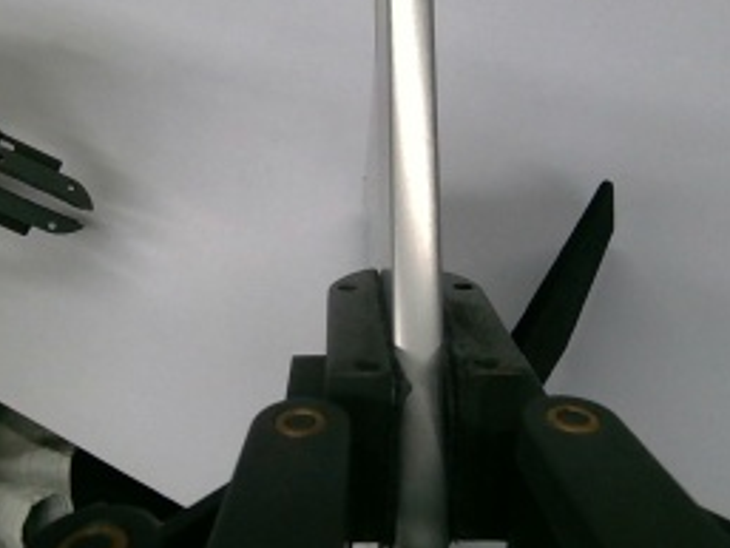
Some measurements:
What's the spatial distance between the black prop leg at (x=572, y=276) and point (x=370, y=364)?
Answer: about 6.6 in
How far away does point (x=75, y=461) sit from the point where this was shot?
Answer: about 13.7 in
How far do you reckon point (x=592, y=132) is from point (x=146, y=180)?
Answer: about 7.6 in
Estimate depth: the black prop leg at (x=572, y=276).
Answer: about 9.0 in
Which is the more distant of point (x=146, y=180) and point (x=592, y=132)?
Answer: point (x=146, y=180)
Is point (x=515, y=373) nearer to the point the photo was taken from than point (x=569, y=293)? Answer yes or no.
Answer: yes
